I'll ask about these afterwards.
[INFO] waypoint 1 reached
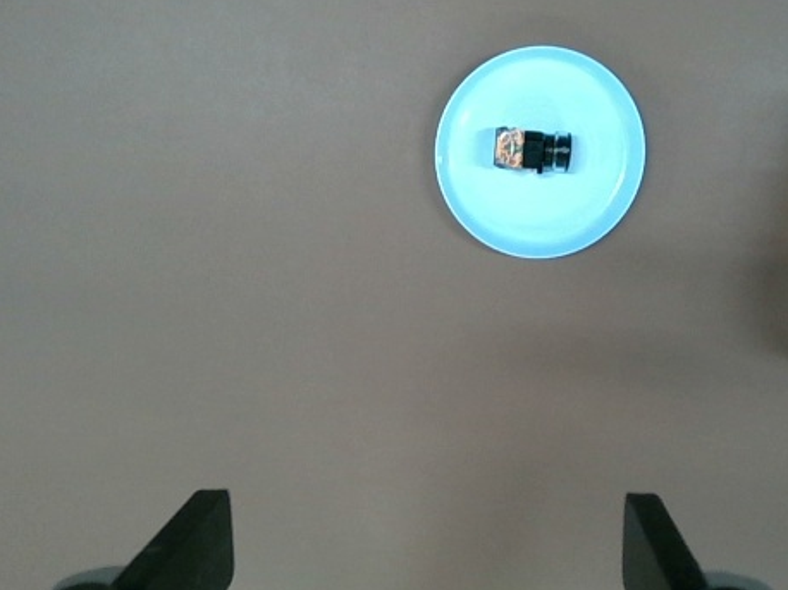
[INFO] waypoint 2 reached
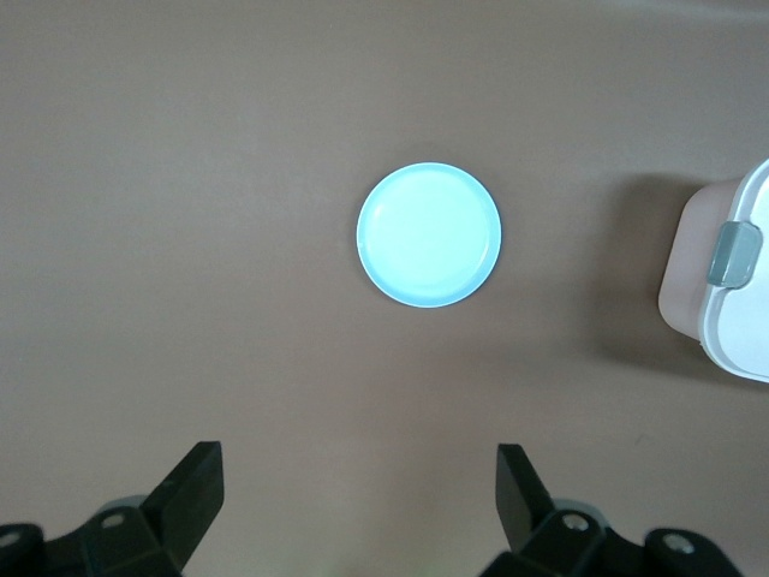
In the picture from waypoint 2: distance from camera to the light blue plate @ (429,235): 0.612 metres
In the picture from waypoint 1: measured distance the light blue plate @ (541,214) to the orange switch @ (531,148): 0.066 metres
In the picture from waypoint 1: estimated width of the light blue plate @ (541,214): 0.187 metres
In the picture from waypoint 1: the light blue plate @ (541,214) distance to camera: 0.613 metres
